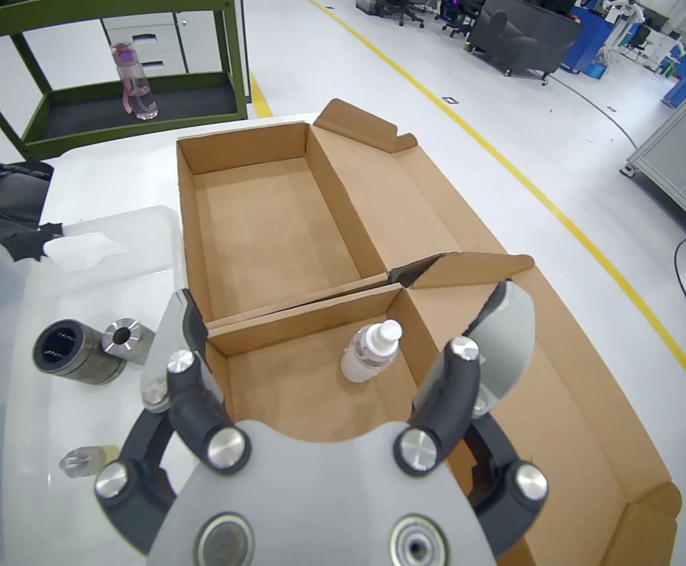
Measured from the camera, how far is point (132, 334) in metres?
0.253

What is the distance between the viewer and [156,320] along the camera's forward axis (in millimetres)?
315

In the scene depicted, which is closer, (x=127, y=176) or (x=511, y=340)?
(x=511, y=340)

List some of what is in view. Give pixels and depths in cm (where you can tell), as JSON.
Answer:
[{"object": "silver slotted collar", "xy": [125, 340], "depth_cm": 26.2}, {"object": "dark cylindrical bearing", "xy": [69, 350]}, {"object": "small white bottle", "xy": [372, 350], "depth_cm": 20.2}, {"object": "clear tray", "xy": [108, 236]}, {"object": "pink bottle", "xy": [135, 80], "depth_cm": 75.2}]

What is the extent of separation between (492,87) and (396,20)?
185.2 cm

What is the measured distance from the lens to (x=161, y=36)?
1335mm

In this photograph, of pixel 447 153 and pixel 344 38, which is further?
pixel 344 38

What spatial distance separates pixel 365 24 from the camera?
2.889 m

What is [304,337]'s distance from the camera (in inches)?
12.44

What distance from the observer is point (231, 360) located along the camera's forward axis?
0.965 ft

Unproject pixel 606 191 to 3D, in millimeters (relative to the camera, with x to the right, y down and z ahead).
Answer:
(1982, -585, 1701)

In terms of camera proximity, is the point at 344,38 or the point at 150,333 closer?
the point at 150,333

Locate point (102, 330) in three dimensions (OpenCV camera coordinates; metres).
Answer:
(-0.285, 0.073, 0.301)

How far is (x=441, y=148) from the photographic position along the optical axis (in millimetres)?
1629

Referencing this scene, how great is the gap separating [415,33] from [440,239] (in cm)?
396.5

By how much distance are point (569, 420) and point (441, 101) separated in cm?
240.0

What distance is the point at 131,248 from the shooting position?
303 millimetres

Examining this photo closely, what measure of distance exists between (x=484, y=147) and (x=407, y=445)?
2.149 m
